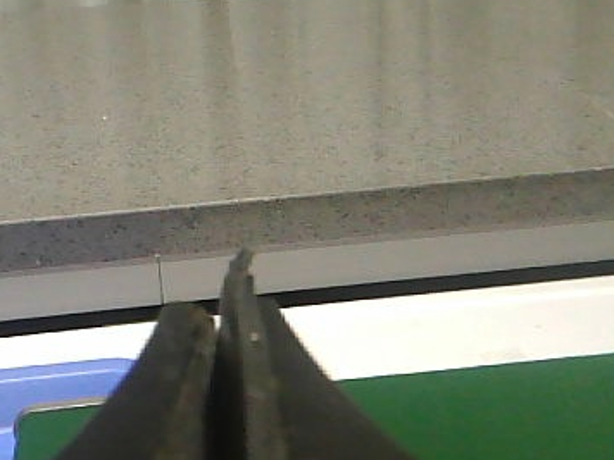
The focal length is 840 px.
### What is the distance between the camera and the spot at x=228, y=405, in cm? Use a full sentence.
Along the camera's viewing axis, the spot at x=228, y=405 is 10.5 centimetres out.

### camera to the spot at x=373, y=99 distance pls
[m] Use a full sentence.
The estimated depth of the spot at x=373, y=99 from the camera is 0.772 metres.

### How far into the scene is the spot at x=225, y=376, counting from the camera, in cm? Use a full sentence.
The spot at x=225, y=376 has a depth from the camera of 10.9 centimetres.

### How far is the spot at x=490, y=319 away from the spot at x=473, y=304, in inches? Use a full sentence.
Between the spot at x=490, y=319 and the spot at x=473, y=304, the distance is 0.9 inches.

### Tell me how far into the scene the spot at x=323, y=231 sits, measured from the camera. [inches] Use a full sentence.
The spot at x=323, y=231 has a depth from the camera of 24.5 inches.

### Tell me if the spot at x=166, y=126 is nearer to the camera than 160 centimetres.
yes

